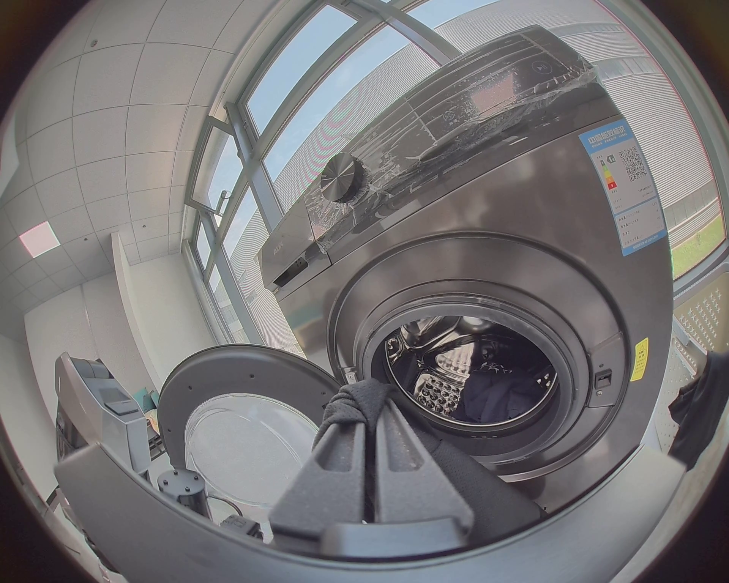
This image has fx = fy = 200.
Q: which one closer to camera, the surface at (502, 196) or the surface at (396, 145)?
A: the surface at (502, 196)
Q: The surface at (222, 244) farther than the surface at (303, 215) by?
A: 1994 millimeters
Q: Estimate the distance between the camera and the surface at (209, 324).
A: 2871 millimeters
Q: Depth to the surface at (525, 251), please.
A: 146 millimeters
